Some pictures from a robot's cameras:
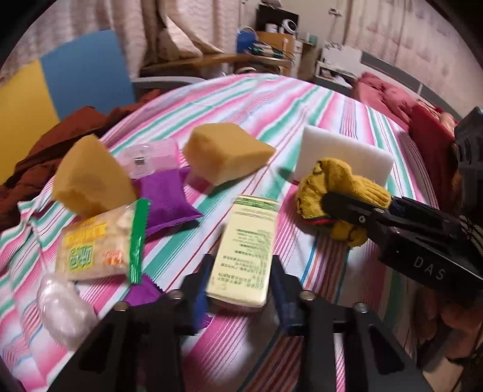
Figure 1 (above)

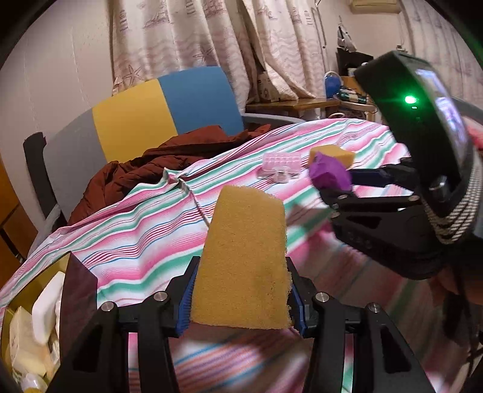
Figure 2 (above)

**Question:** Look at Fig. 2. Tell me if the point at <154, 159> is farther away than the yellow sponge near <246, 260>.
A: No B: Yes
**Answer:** B

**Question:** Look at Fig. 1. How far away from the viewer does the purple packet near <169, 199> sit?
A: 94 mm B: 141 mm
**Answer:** B

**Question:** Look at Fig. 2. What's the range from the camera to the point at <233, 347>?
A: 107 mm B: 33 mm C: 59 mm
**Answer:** A

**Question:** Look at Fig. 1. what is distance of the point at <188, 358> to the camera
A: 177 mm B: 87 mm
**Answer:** B

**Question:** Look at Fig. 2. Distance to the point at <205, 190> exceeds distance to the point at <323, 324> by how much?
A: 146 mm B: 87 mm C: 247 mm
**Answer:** C

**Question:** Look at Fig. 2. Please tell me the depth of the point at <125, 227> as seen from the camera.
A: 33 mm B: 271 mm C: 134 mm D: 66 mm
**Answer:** B

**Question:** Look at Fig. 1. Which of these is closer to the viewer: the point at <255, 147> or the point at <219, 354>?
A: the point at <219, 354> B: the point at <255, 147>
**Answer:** A

